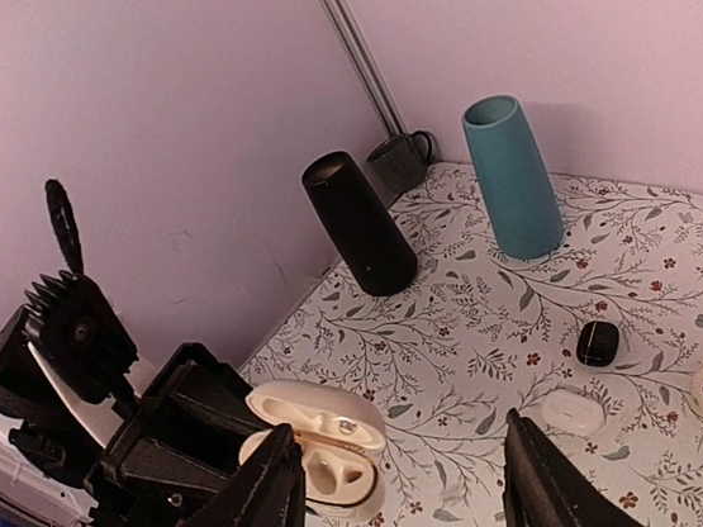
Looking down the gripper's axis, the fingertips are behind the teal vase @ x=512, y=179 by 406 mm.
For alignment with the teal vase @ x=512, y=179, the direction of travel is right.
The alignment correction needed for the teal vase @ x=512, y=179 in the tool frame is 136 mm right and 80 mm down.
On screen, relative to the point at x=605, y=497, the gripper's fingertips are higher.
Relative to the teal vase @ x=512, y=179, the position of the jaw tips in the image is lower.
